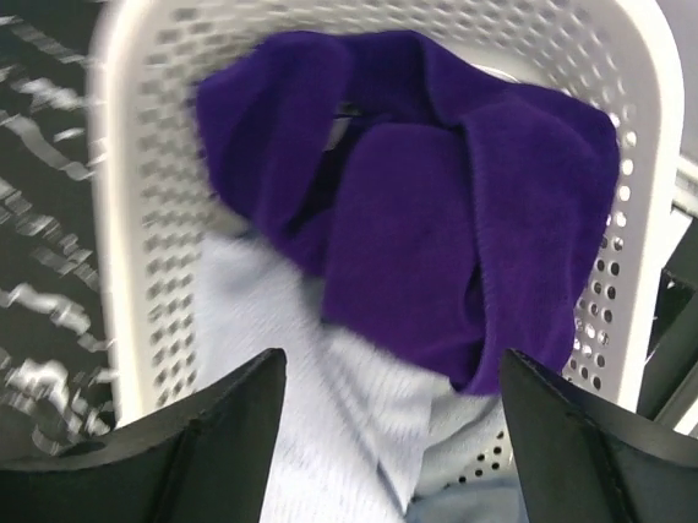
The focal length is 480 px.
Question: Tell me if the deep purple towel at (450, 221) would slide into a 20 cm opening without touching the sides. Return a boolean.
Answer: True

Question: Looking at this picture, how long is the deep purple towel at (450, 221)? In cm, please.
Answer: 20.7

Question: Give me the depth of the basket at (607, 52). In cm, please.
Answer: 21.5

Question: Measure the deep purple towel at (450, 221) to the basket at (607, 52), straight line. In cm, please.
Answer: 10.5

